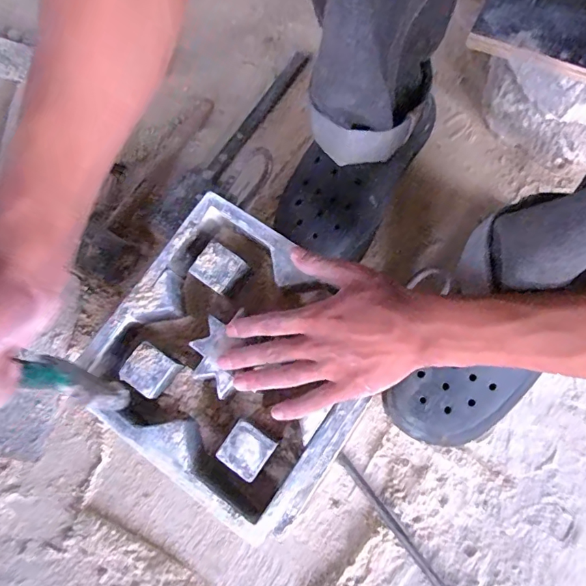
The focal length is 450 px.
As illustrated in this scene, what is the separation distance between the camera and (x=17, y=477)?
52.1 centimetres

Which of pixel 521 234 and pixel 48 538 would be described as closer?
pixel 521 234

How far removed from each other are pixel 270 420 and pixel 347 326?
0.127 meters

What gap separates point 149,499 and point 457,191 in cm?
50.6

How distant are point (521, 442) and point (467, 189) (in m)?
0.293

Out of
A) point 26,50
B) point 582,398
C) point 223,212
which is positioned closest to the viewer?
point 223,212

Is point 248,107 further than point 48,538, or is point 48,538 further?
point 248,107

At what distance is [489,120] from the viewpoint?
0.552 m

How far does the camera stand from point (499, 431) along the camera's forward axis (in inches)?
19.20

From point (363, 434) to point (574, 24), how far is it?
456 mm

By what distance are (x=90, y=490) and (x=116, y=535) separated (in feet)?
0.191

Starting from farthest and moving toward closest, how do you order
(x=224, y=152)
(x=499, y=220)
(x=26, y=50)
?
(x=26, y=50) → (x=224, y=152) → (x=499, y=220)

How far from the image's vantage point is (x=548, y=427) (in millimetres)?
479

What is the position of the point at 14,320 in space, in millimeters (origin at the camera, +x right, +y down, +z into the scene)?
(-141, 14, 229)

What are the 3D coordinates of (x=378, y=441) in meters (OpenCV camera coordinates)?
(0.093, 0.163, 0.497)

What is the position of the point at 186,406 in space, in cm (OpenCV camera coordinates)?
(-9.9, 10.6, 42.3)

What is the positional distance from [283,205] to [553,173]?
1.051 feet

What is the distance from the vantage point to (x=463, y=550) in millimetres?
463

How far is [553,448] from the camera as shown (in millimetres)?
472

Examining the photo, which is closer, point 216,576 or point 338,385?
point 338,385

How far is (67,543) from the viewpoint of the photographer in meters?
0.498

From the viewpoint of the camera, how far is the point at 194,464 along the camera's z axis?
0.386 m

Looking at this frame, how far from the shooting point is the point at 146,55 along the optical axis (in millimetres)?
287
